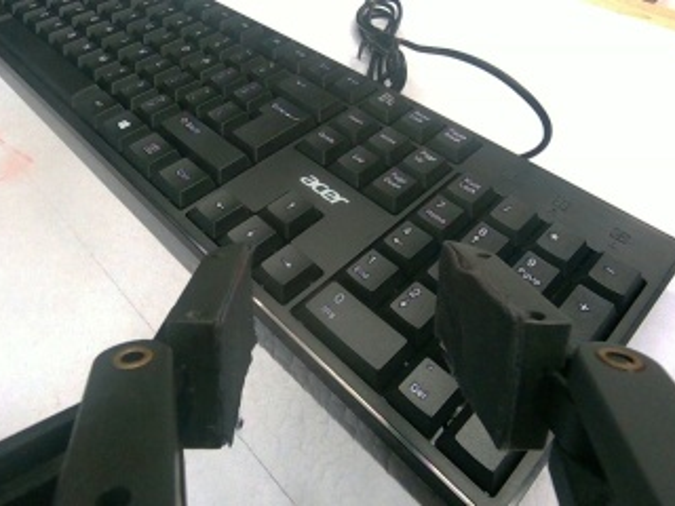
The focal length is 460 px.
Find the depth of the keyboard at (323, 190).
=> About 184 millimeters
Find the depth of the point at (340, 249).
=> About 165 millimeters
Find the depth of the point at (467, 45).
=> About 306 millimeters
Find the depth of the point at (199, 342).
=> About 71 millimeters
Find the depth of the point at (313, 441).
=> About 138 millimeters
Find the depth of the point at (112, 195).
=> About 199 millimeters
